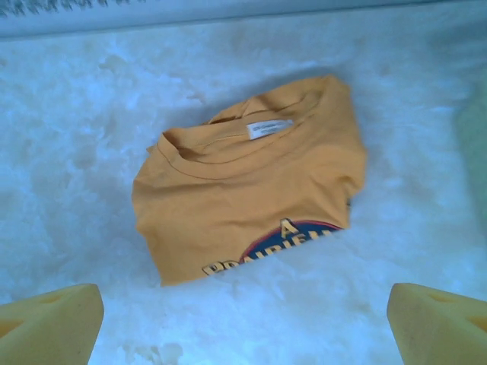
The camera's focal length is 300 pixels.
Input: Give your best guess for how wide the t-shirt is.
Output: 15.7cm
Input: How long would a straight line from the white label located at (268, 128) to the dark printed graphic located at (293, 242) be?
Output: 11.7cm
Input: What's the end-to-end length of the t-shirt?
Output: 23.1cm
